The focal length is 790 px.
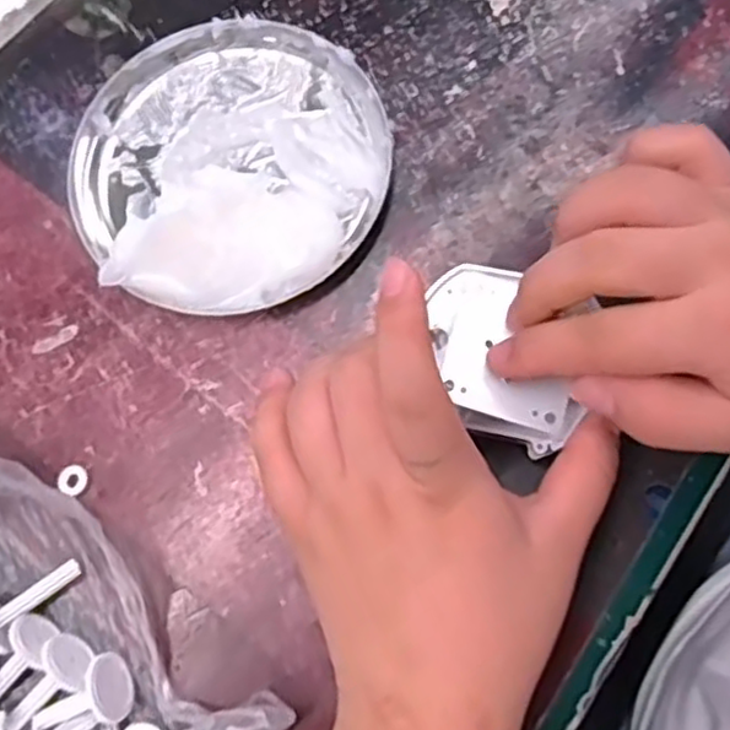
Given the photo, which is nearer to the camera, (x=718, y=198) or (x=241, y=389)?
(x=718, y=198)

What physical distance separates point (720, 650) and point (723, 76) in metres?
0.258

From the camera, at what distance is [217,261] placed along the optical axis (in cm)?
30.3

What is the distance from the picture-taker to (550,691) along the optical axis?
0.939 ft

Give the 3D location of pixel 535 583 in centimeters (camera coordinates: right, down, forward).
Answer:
(5.1, 6.2, 24.6)

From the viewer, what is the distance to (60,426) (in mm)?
318

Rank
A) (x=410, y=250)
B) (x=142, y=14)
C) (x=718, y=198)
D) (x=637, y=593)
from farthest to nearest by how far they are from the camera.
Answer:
(x=142, y=14), (x=410, y=250), (x=637, y=593), (x=718, y=198)

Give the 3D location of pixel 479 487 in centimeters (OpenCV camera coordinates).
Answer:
(3.4, 3.4, 24.1)

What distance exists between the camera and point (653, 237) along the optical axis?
0.217m

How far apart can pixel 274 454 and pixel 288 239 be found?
0.084m

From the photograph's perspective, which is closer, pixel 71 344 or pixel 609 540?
pixel 609 540

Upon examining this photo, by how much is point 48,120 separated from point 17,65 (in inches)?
1.33

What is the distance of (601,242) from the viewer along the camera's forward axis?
0.220m

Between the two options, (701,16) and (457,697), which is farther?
(701,16)

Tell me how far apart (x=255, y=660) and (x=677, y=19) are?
1.010 ft

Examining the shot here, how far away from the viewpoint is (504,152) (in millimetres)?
320

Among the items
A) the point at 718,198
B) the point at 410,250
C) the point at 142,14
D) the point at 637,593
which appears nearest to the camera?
the point at 718,198

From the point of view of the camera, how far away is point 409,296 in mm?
222

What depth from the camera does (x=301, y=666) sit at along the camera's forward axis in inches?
11.63

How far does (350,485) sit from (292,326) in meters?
0.086

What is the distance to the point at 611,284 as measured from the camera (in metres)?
0.223

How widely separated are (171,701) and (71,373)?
0.396 ft

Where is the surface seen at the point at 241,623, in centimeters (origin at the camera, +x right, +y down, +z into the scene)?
(-4.1, 8.5, 30.0)
